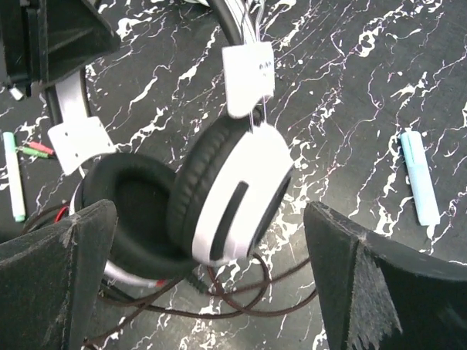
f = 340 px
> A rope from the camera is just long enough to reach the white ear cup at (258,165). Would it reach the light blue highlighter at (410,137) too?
no
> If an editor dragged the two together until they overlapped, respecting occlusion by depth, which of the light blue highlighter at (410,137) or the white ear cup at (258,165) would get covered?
the light blue highlighter
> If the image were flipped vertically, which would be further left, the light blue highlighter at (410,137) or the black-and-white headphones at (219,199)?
the black-and-white headphones
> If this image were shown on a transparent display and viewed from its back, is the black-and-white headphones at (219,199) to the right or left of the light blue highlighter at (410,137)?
right
